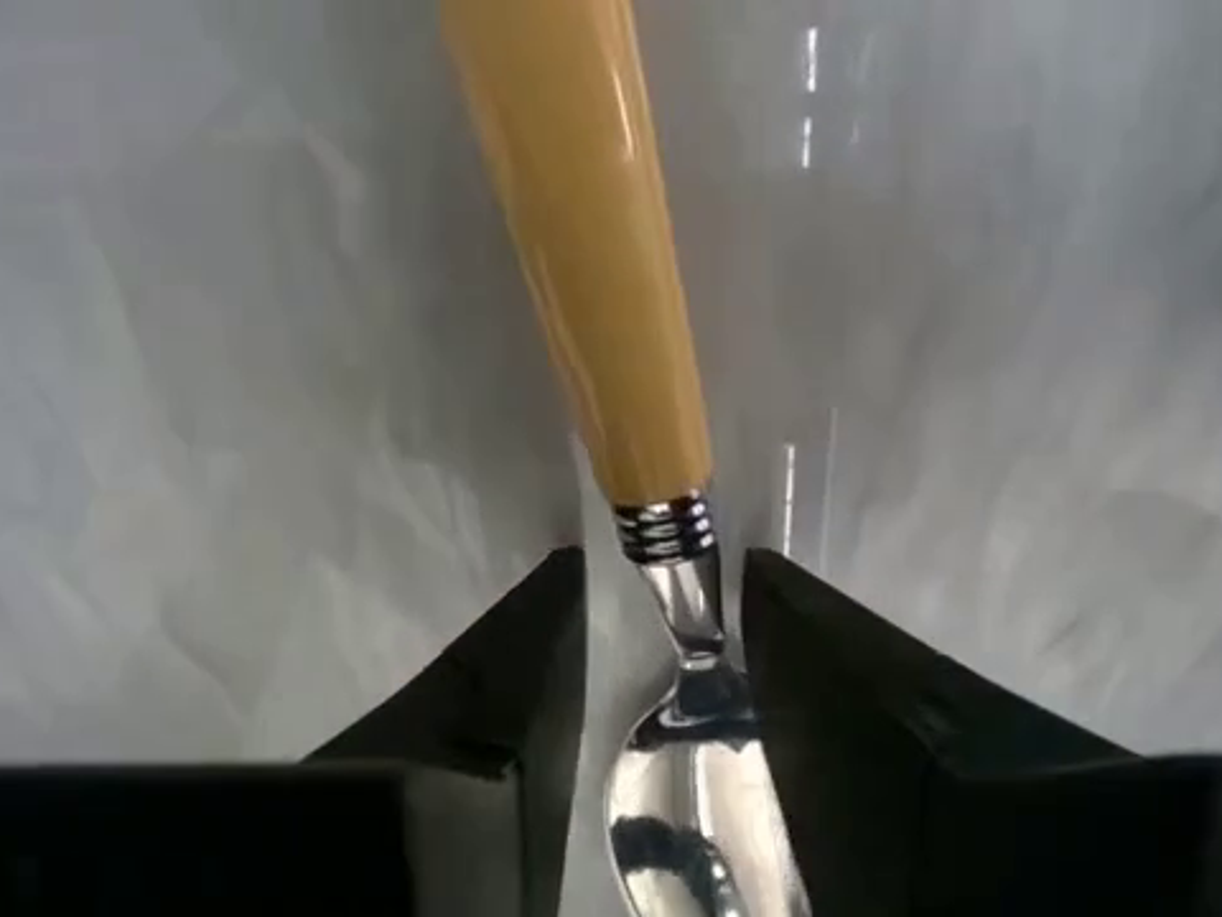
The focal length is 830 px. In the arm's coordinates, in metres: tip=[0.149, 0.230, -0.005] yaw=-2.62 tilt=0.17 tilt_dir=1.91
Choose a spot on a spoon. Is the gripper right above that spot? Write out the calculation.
Spoon: at (647, 485)
Spot straight below the gripper: (685, 598)
Offset right in the picture ≈ -0.006 m
Offset up in the picture ≈ 0.020 m
Picture right, in the arm's axes = (cos(yaw), sin(yaw)) = (cos(-2.62), sin(-2.62)) = (-0.867, -0.498)
Picture up, in the arm's axes = (-sin(yaw), cos(yaw)) = (0.498, -0.867)
Move = offset right × picture right + offset up × picture up = -0.006 × (-0.867, -0.498) + 0.020 × (0.498, -0.867) = (0.015, -0.014) m
New position = tip + move = (0.149, 0.230) + (0.015, -0.014) = (0.164, 0.216) m
Length of the move = √(0.015² + (-0.014)²) = 0.021 m
Lined up (within 0.02 m)? 0.021 ≥ 0.02, so no
